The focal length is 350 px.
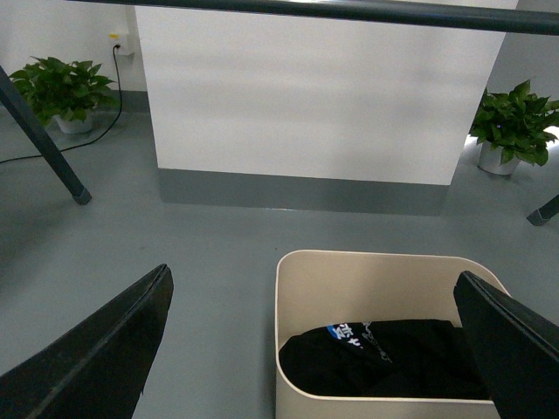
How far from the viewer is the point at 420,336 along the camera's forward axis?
62.5cm

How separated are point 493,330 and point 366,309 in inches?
23.79

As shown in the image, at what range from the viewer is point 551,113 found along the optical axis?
128.1cm

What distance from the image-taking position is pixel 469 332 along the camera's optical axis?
0.093 meters

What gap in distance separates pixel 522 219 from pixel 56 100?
1.793m

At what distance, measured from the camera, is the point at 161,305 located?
0.091 metres

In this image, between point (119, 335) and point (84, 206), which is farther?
point (84, 206)

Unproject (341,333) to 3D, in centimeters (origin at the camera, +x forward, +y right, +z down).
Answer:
(62.5, 11.1, 21.4)

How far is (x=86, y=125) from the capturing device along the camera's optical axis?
4.965ft

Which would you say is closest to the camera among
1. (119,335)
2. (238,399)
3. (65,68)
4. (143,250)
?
(119,335)

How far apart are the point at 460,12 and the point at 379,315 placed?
50.5 cm

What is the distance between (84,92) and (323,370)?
1.419 m

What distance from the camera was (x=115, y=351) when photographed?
0.235ft

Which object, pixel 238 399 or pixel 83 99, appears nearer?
pixel 238 399

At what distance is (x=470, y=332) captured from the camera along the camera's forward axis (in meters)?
0.093

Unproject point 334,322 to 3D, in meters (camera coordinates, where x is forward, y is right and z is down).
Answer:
(0.675, 0.108, 0.209)

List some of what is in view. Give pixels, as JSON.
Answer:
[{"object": "grey floor", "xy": [210, 253]}]

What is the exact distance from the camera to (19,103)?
0.814 metres
